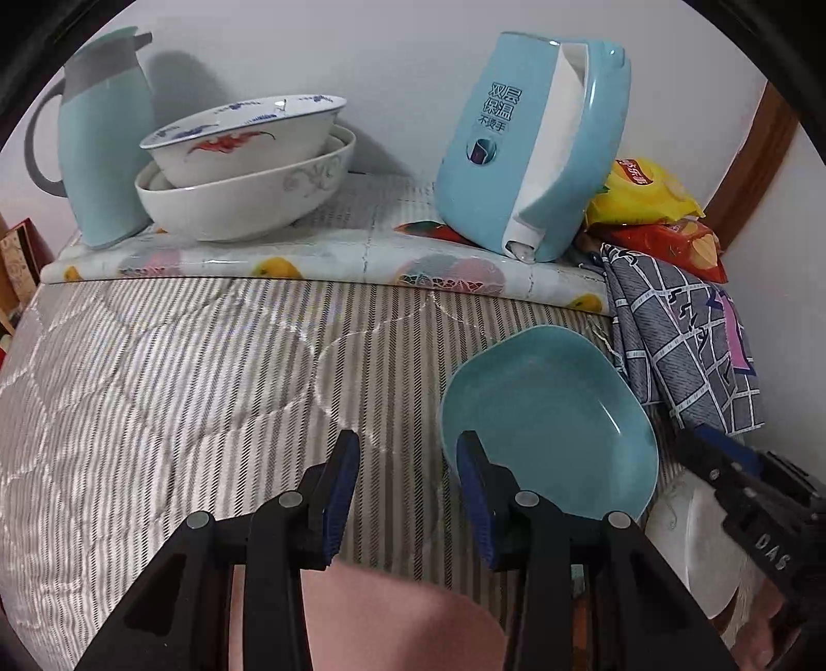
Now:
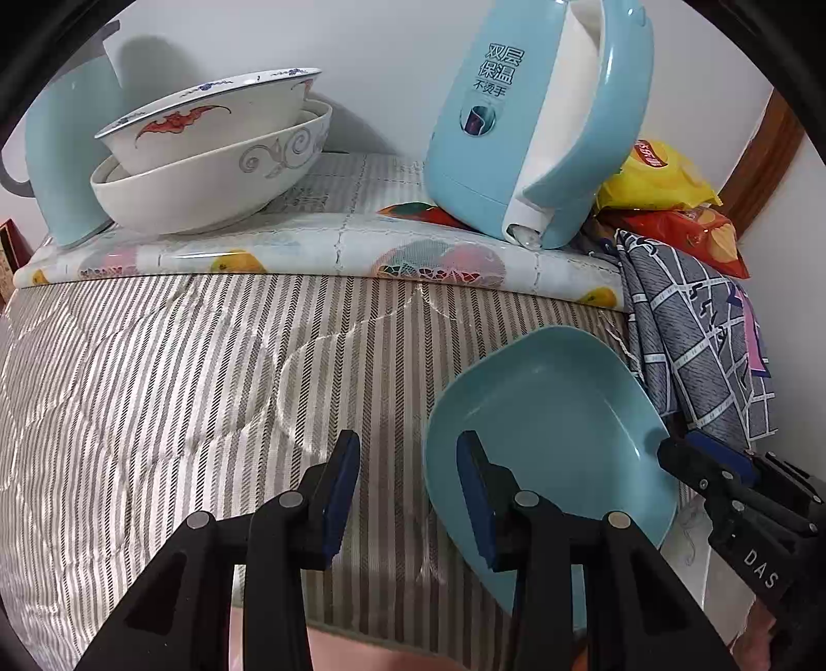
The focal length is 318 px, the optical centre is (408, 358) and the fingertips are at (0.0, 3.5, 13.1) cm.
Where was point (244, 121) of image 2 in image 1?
[285, 146]
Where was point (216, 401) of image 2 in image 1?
[261, 385]
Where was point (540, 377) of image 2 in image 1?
[535, 367]
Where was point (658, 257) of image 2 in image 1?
[637, 266]
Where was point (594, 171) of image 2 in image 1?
[577, 196]
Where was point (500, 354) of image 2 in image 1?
[498, 348]
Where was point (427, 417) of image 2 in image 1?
[441, 399]
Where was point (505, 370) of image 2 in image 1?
[504, 360]
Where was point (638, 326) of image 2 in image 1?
[621, 327]
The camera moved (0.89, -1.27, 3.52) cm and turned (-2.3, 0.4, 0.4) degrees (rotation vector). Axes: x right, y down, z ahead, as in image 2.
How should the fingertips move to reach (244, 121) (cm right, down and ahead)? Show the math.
Match in image 1: (285, 146)
Lens distortion: too large to triangulate
Depth by eye ≈ 12.4 cm
Right of the camera ≈ -9.2 cm
Down from the camera ≈ -13.4 cm
Offset = (right, down, depth) − fingertips = (-9.2, -13.4, 12.4) − (0.0, 3.5, 13.1) = (-9.2, -16.9, -0.7) cm
Between the fingers? no
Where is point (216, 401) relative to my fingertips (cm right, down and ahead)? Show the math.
Match in image 1: (261, 385)
Lens distortion: too large to triangulate
Depth by eye ≈ 14.0 cm
Right of the camera ≈ -9.8 cm
Down from the camera ≈ 2.2 cm
Offset = (right, down, depth) − fingertips = (-9.8, 2.2, 14.0) − (0.0, 3.5, 13.1) = (-9.8, -1.3, 0.9) cm
Between the fingers? no
